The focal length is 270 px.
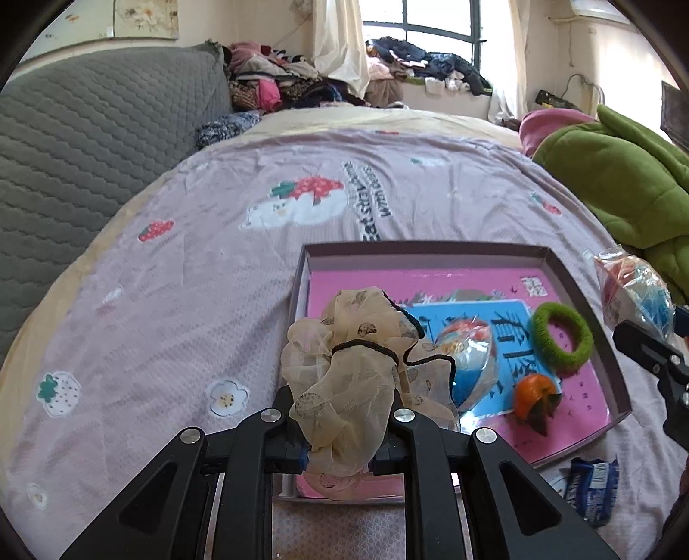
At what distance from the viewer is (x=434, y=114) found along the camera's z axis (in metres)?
1.03

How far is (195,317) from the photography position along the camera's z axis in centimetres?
23.2

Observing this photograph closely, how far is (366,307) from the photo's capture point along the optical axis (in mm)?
103

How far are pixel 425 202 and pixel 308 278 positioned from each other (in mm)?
230

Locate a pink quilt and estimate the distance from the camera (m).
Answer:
(194, 323), 0.226 m

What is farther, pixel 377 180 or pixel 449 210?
pixel 377 180

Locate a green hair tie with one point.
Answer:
(560, 340)

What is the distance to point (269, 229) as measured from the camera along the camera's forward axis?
325 mm

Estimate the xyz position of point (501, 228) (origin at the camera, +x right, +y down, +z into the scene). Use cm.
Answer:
(23.2, -9.6, 32.3)

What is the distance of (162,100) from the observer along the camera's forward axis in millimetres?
597

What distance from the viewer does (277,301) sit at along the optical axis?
24.5cm

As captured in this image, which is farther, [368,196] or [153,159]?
[153,159]

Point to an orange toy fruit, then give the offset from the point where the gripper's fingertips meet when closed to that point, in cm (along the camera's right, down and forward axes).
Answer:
(536,399), offset (13.8, 3.8, 0.8)

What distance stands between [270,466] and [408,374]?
59mm

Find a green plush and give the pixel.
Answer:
(625, 185)

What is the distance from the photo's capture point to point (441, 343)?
0.16m

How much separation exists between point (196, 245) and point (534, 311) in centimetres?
41.1

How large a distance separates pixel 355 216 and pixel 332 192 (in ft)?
0.25

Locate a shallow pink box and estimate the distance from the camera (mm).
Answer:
(431, 249), 264 mm

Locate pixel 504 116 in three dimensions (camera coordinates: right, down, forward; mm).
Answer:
(1611, -1758, 1797)

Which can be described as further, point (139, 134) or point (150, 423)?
point (139, 134)

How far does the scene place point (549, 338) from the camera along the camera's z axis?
0.18 meters

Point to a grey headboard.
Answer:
(86,151)
